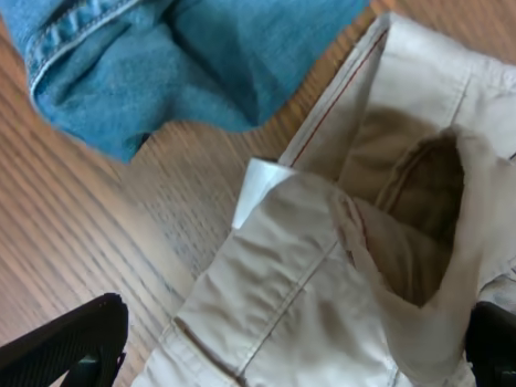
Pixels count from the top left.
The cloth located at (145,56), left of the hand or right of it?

left

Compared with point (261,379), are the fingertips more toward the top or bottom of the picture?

top

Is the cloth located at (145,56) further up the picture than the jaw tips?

yes

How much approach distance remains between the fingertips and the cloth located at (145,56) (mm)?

73 mm

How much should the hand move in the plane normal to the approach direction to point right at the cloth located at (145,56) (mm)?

left 58 mm; up 58 mm

